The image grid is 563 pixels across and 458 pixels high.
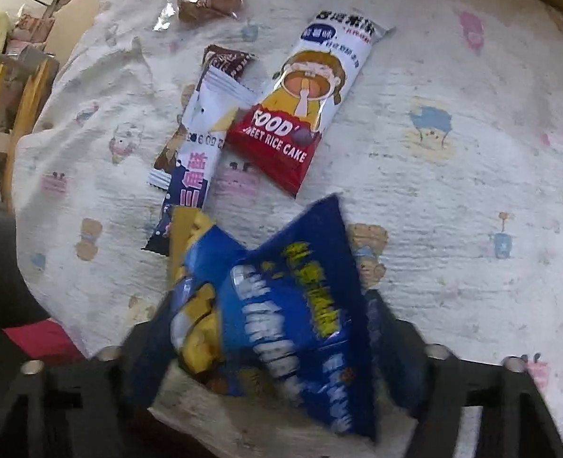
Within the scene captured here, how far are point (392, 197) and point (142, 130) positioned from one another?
0.147m

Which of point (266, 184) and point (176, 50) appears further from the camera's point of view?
point (176, 50)

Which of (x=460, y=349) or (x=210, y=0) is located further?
(x=210, y=0)

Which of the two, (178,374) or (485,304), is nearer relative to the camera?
(485,304)

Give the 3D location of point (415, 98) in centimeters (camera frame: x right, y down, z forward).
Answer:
(6.1, -5.8, 11.3)

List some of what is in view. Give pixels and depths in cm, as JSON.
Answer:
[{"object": "blue bag", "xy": [285, 321], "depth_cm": 8.8}, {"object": "rice cake pack", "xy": [309, 104], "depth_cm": 11.3}, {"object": "quilt", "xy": [474, 189], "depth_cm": 10.4}]

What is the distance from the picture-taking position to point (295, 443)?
11.0cm

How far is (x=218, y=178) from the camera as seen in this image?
0.138m

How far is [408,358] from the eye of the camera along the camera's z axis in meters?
0.074

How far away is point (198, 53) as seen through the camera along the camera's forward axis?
146 mm

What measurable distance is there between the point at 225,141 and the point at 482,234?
12.1 centimetres

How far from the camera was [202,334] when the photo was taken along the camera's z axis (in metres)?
0.089

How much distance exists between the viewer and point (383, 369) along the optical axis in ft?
0.277

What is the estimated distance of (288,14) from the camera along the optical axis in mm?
129

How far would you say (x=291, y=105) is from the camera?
115 mm

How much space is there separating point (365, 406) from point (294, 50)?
0.152 m

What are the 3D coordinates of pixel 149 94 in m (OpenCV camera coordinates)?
(-0.085, -0.086, 0.160)

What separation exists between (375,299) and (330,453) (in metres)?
0.081
